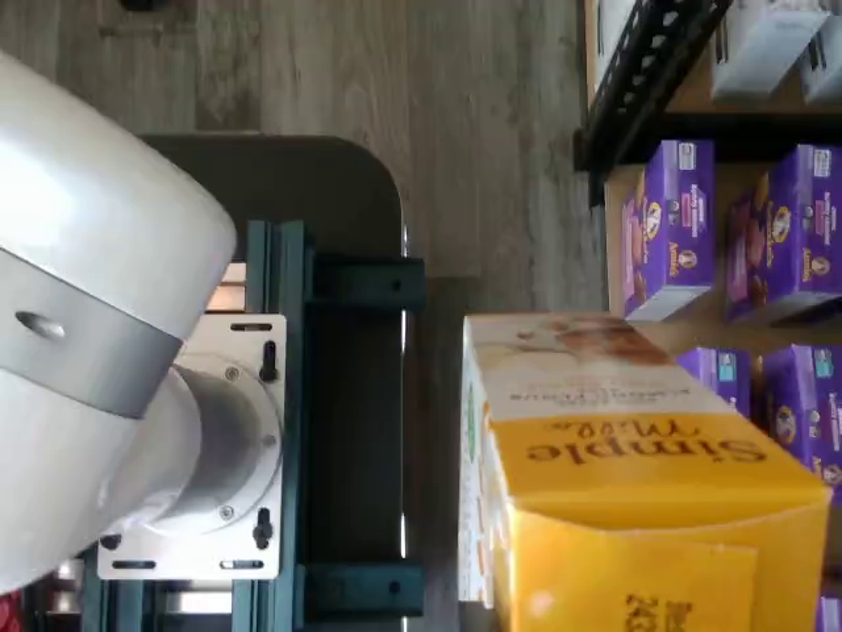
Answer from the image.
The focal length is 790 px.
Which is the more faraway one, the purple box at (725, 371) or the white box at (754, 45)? the white box
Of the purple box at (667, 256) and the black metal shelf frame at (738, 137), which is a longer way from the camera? the black metal shelf frame
